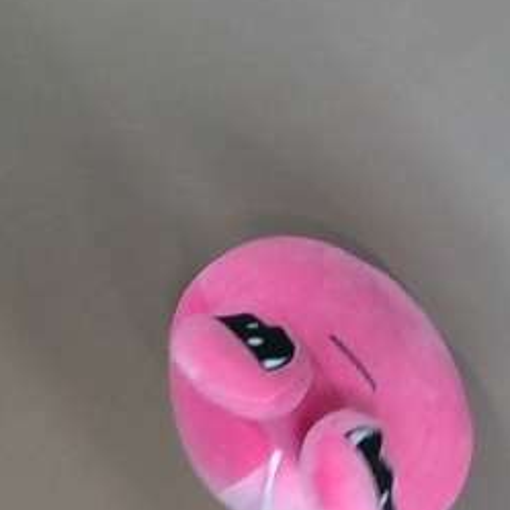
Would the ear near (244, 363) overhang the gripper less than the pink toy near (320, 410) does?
yes
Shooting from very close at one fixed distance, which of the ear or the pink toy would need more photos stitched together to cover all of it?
the pink toy
